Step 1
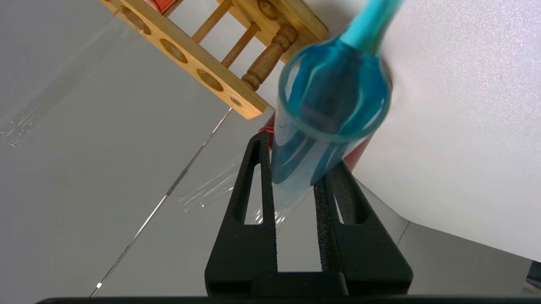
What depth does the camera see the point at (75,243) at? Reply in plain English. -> Around 34.7 cm.
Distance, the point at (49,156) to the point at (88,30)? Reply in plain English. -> Close to 16.4 cm.
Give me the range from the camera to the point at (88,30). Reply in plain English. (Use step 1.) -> Close to 33.9 cm.
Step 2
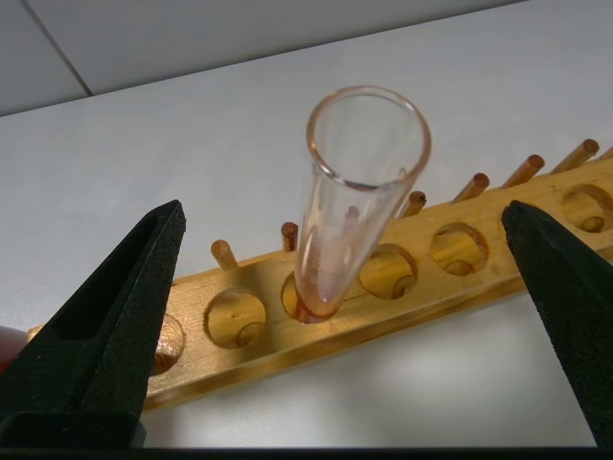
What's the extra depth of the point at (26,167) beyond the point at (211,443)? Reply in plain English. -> That's about 6.0 cm.
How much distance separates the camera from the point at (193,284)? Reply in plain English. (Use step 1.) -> It's 39.4 cm away.
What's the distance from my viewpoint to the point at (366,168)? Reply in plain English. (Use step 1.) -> The camera is 42.0 cm from the point at (366,168).
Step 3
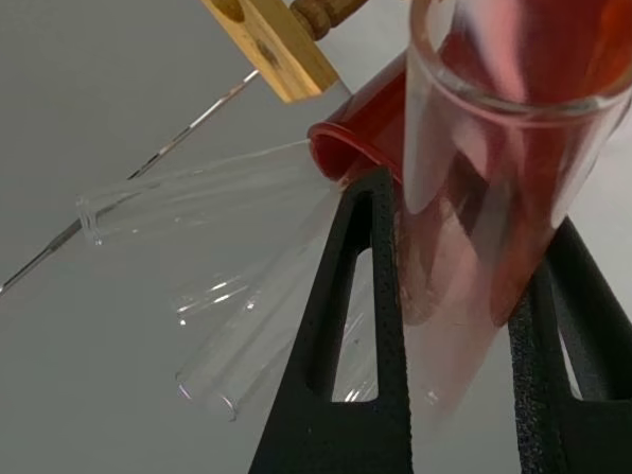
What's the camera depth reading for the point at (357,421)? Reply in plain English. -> The depth is 8.1 cm.
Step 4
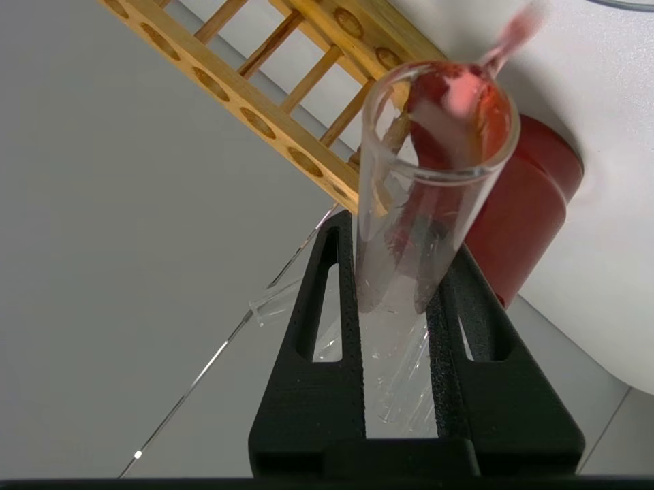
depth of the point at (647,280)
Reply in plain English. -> Approximately 27.3 cm.
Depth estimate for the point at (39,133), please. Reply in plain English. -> 39.3 cm from the camera.
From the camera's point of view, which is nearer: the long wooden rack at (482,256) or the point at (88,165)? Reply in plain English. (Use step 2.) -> Looks like the long wooden rack at (482,256).
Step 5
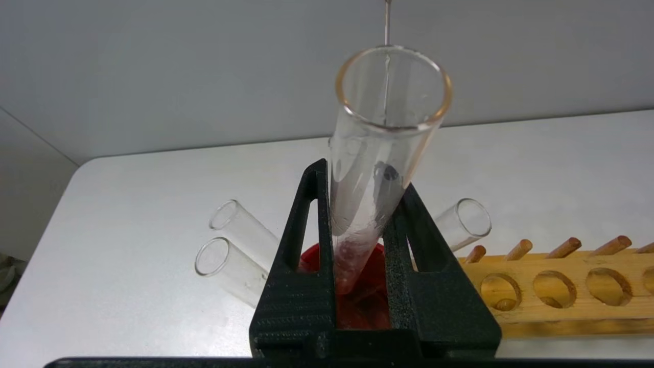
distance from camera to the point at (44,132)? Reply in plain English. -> Somewhere near 38.0 cm.
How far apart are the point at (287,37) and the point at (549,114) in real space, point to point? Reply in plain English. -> I get 29.2 cm.
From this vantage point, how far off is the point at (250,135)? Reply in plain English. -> That's 38.7 cm.
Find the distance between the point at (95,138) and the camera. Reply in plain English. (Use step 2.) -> Depth: 27.9 cm.
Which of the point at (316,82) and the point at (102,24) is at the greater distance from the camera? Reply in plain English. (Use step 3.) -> Probably the point at (102,24).
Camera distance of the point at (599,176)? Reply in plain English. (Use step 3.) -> The camera is 28.9 cm from the point at (599,176).
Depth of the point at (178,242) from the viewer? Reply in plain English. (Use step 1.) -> It's 38.6 cm away.
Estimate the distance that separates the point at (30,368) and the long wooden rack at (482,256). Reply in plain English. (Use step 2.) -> ~14.7 cm
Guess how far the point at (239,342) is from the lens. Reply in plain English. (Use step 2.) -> About 14.8 cm.
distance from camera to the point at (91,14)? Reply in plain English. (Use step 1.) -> 33.9 cm or so.
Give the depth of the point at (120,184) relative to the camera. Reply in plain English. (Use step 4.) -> I'd say 40.5 cm.
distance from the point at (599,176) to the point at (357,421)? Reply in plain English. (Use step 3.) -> 24.5 cm
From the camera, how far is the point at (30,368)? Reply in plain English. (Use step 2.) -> 6.9 cm, roughly.
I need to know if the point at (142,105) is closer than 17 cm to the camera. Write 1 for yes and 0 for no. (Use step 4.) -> 0
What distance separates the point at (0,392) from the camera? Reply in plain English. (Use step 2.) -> Somewhere near 6.5 cm.
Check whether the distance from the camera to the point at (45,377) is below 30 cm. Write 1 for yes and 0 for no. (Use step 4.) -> 0
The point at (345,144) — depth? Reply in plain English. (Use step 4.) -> Looks like 43.1 cm.
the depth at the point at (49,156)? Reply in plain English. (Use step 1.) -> Roughly 33.2 cm from the viewpoint.
